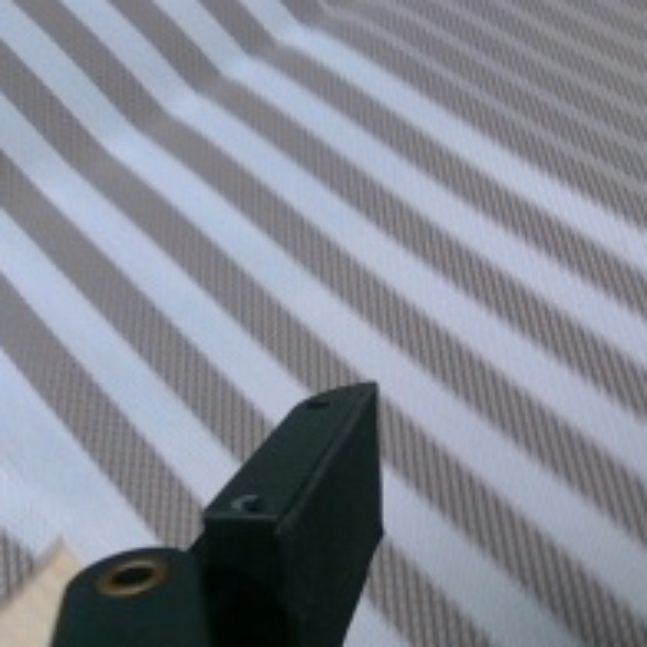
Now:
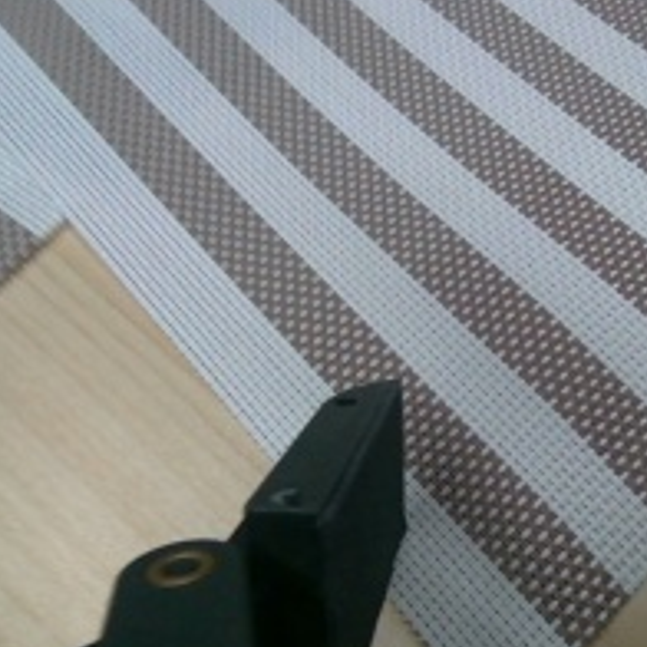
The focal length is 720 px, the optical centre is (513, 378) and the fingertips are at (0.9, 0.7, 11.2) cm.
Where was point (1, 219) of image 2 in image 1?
[5, 542]
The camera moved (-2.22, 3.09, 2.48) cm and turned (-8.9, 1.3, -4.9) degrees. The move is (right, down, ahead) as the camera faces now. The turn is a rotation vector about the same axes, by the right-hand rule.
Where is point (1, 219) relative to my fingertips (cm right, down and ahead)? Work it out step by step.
Same point in image 1: (5, 542)
Lens distortion: small
Without the rotation = (5, 542) rotated by (8.9, -1.3, 4.9) degrees = (-18, 385)
Parallax in y = 385 - 219 = 166 px
Pixels from centre = 385 - 378 = 7 px
Depth = (focal length * move down - pixels from centre * move ahead) / parallax = (720 * 3.09 - 7 * 2.48) / 166 = (2224.8 - 17.36) / 166 = 2207.44 / 166 = 13.3 cm
Right of the camera: about -9.6 cm
Down from the camera: about -3.0 cm
Offset = (right, down, depth) - fingertips = (-9.6, -3.0, 13.3) - (0.9, 0.7, 11.2) = (-10.5, -3.7, 2.1) cm
Between the fingers? no
